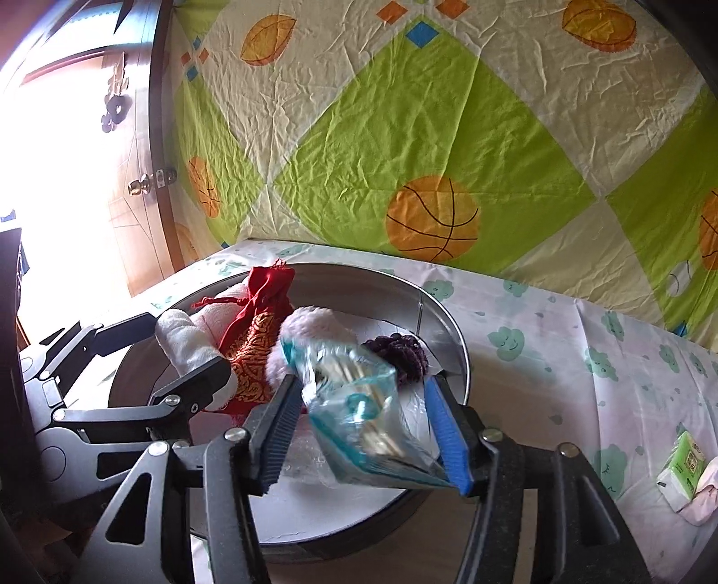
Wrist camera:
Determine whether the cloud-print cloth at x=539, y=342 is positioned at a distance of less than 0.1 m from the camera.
No.

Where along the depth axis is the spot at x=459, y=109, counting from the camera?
I'd say 0.275 m.

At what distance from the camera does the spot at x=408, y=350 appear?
Looks like 0.214 m.

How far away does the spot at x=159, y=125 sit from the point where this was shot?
0.486 m from the camera.

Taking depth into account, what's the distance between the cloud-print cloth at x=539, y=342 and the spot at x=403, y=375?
Straight line: 0.182 m.

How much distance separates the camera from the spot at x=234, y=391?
The depth is 0.150 m.

